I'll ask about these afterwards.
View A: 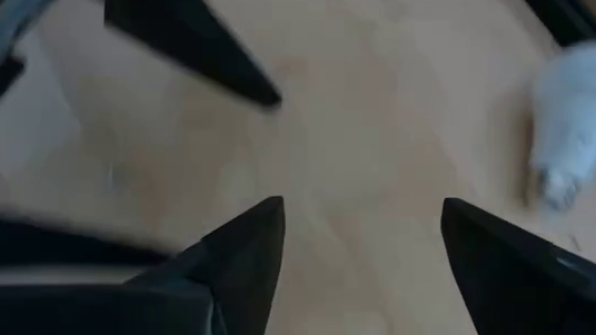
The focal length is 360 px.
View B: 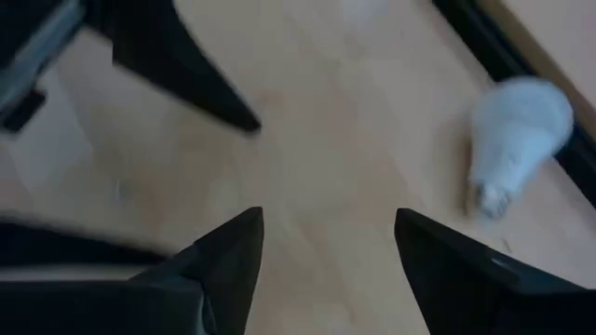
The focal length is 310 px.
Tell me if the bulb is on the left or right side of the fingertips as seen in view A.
right
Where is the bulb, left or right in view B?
right
